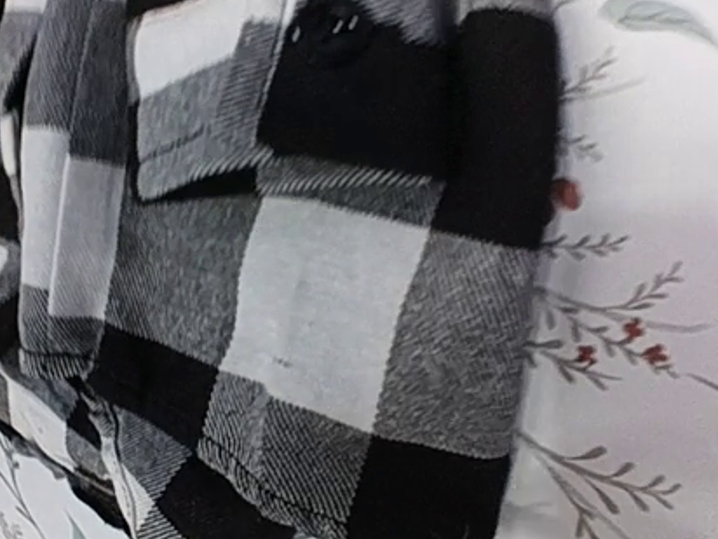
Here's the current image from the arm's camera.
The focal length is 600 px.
For the log: distance between the surface at (x=438, y=293) and the surface at (x=251, y=103)?
45 millimetres
distance camera the surface at (x=438, y=293)
97 millimetres
Range to the surface at (x=253, y=532)?
117 millimetres
Checking: how far is the surface at (x=251, y=103) from my camera right now?
98 millimetres
Camera distance of the surface at (x=304, y=171)?
105 millimetres
